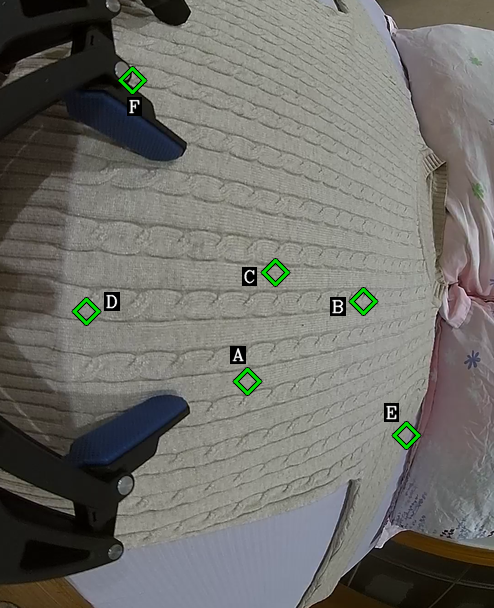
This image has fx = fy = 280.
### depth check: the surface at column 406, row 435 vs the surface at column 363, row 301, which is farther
surface at column 406, row 435

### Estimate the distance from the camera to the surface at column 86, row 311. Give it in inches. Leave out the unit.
4.2

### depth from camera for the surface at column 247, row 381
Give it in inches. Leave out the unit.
6.2

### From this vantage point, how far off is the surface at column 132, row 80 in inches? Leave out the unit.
3.9

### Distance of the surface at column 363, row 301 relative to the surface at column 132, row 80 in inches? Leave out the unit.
8.9

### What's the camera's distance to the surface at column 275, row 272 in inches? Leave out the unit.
6.5

